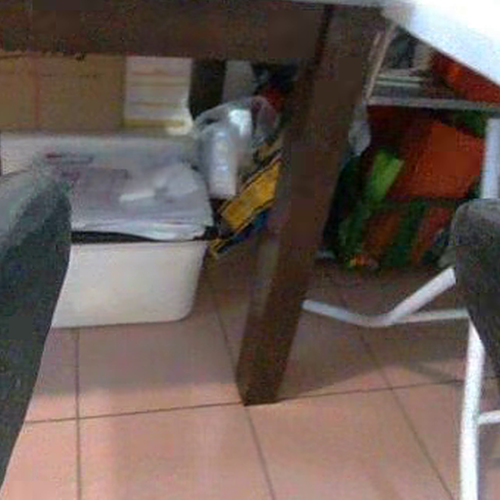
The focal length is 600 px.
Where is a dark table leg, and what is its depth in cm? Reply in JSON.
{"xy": [330, 86], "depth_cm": 71.9}
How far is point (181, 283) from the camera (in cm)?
110.1
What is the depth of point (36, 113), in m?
1.129
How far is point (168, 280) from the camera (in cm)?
108.8
